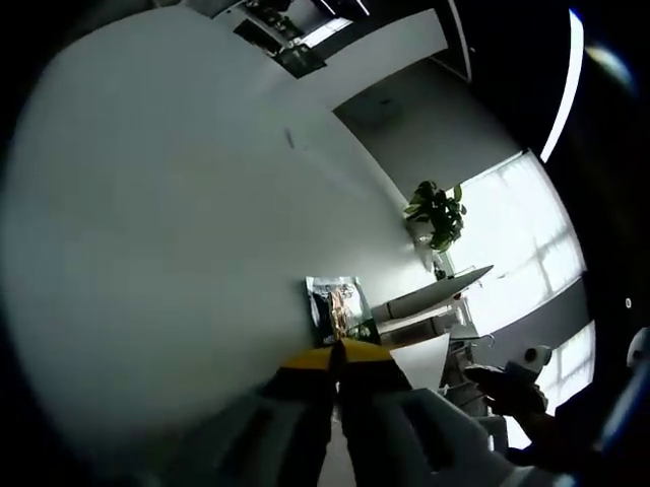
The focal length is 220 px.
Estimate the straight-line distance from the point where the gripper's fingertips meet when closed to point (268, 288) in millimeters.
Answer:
66

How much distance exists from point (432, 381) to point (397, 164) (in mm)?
2714

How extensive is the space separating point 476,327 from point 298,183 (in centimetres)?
256.5

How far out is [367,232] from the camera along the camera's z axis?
17.30 inches

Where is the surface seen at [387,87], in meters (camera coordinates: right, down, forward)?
(0.984, -2.613, 2.804)

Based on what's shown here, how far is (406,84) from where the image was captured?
8.655 ft

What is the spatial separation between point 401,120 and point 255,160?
318.9 centimetres

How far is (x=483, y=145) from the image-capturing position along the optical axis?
202.0 cm

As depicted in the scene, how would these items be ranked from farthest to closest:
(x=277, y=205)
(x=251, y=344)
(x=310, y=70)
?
(x=310, y=70), (x=277, y=205), (x=251, y=344)

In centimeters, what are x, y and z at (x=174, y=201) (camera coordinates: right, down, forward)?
(-11.3, -3.1, 12.5)

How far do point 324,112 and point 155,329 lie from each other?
87.4 cm

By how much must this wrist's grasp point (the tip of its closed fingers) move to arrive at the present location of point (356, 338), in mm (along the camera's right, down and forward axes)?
(35, 59, 105)

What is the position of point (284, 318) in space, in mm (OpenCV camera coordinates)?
(-36, 62, 167)

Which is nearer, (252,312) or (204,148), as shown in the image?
(252,312)

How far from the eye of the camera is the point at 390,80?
2787mm

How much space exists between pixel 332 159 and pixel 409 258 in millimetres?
453

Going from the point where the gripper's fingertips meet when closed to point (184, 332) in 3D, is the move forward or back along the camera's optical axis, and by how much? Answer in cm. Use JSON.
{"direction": "back", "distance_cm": 2.8}

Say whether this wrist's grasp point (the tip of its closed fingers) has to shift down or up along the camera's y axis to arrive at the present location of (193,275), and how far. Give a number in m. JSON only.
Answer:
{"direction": "up", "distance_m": 0.030}

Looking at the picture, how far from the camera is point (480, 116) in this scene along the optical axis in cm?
202.2

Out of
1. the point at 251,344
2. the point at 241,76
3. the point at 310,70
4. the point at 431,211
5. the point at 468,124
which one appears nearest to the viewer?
the point at 251,344

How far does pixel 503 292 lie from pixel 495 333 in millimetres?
466

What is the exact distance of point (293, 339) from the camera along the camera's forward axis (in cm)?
16.3

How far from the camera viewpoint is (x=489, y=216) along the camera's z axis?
1.99 m

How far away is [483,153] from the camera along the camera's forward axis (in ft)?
6.63

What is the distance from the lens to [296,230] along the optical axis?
0.775 ft

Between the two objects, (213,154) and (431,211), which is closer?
(213,154)

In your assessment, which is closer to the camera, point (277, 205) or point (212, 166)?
point (212, 166)
